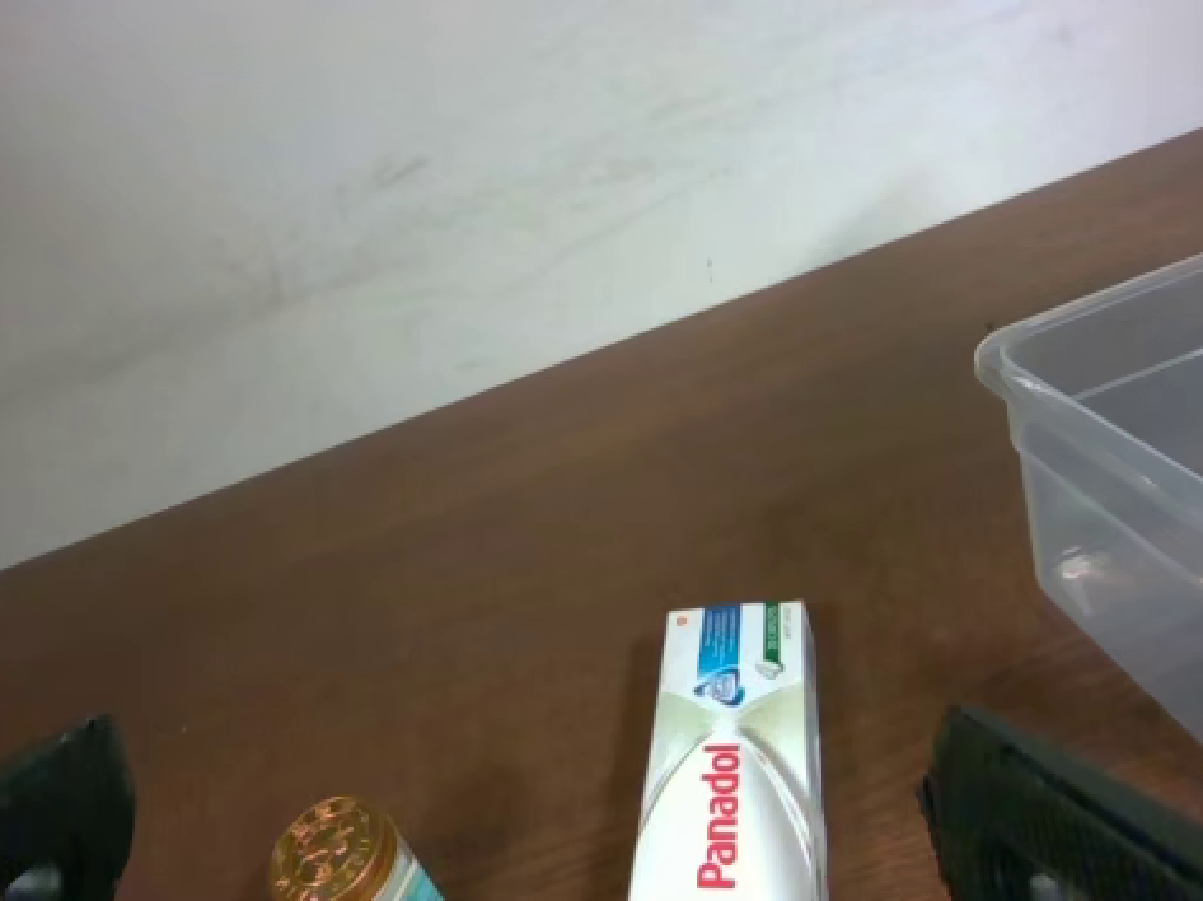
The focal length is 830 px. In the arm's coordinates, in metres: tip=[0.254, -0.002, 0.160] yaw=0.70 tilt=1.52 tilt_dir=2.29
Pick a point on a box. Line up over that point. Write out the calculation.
Box: pixel (728, 838)
Going straight down, the gripper lands: below the picture
Offset right in the picture: about 0.009 m
Offset up in the picture: about 0.085 m
Picture right, in the arm's axes = (cos(yaw), sin(yaw)) = (cos(0.70), sin(0.70)) = (0.765, 0.644)
Picture up, in the arm's axes = (-sin(yaw), cos(yaw)) = (-0.644, 0.765)
Move = offset right * picture right + offset up * picture up = 0.009 * (0.765, 0.644) + 0.085 * (-0.644, 0.765) = (-0.048, 0.071) m
New position = tip + move = (0.254, -0.002) + (-0.048, 0.071) = (0.206, 0.069) m
Distance to move = sqrt((-0.048)^2 + 0.071^2) = 0.086 m
Lined up already (within 0.02 m)? 0.086 >= 0.02, so no
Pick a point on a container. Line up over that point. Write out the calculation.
Container: pixel (344, 869)
Going straight down, the gripper lands: below the picture
Offset right in the picture: about -0.095 m
Offset up in the picture: about 0.077 m
Picture right, in the arm's axes = (cos(yaw), sin(yaw)) = (cos(0.70), sin(0.70)) = (0.765, 0.644)
Picture up, in the arm's axes = (-sin(yaw), cos(yaw)) = (-0.644, 0.765)
Move = offset right * picture right + offset up * picture up = -0.095 * (0.765, 0.644) + 0.077 * (-0.644, 0.765) = (-0.122, -0.002) m
New position = tip + move = (0.254, -0.002) + (-0.122, -0.002) = (0.132, -0.004) m
Distance to move = sqrt((-0.122)^2 + (-0.002)^2) = 0.122 m
Lined up already (within 0.02 m)? 0.122 >= 0.02, so no
